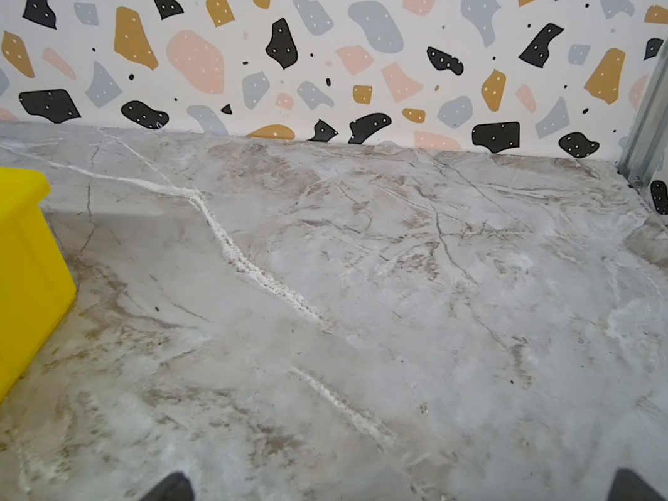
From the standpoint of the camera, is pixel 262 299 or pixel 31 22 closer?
pixel 262 299

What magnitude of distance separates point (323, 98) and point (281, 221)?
0.181 metres

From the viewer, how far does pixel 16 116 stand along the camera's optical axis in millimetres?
526

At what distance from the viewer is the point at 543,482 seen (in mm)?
185

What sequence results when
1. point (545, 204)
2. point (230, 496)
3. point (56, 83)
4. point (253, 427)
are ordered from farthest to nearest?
point (56, 83) > point (545, 204) > point (253, 427) > point (230, 496)

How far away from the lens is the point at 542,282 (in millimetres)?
284

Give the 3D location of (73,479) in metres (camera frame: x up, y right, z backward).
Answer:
(-0.093, -0.109, -0.204)

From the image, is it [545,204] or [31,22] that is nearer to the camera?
[545,204]

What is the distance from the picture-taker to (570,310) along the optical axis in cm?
26.4

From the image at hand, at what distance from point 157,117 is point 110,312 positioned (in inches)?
11.54

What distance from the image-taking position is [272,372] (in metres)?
0.240

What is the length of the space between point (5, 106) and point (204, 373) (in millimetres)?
446

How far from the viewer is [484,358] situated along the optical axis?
0.783 feet

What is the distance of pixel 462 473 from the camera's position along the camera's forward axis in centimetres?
19.1

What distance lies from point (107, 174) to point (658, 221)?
0.488 meters

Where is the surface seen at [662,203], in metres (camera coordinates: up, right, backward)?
(0.049, 0.364, -0.418)

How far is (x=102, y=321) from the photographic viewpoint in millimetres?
273

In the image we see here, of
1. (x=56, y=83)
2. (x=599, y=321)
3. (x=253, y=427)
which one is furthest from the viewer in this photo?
(x=56, y=83)

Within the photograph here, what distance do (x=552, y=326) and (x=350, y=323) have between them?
0.130 metres

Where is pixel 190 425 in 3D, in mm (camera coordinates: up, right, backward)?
(-79, -67, -219)

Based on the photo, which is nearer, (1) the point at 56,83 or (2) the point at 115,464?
(2) the point at 115,464

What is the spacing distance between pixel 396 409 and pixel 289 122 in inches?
13.87

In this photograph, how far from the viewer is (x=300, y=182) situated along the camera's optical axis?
15.47 inches
